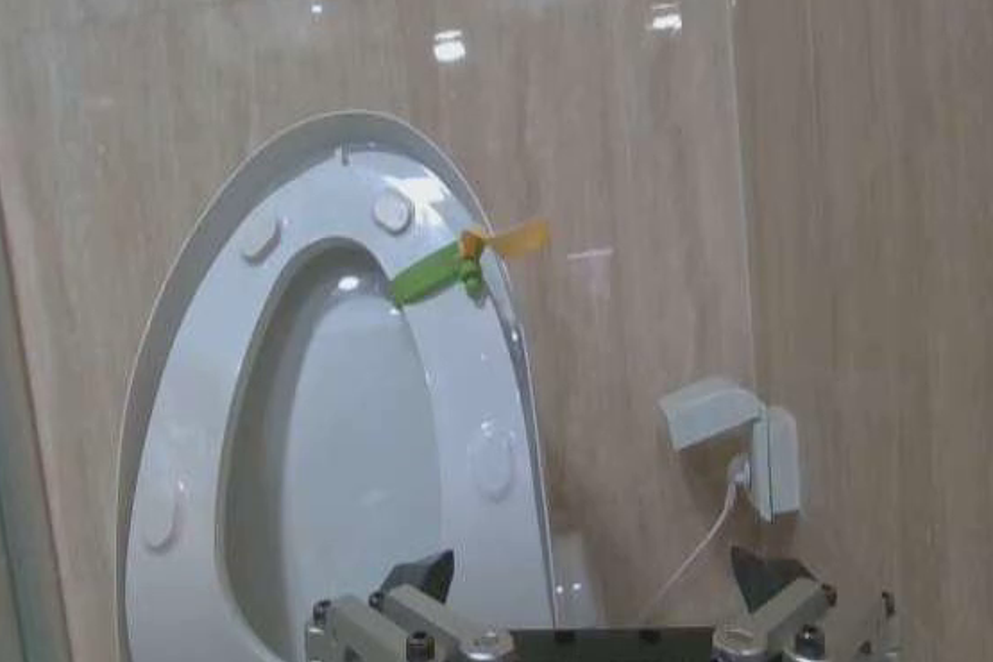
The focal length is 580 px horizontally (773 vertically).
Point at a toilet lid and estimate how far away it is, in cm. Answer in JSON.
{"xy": [322, 433], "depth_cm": 57.4}
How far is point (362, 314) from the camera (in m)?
0.577
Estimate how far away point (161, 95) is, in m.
0.825
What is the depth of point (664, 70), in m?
0.830
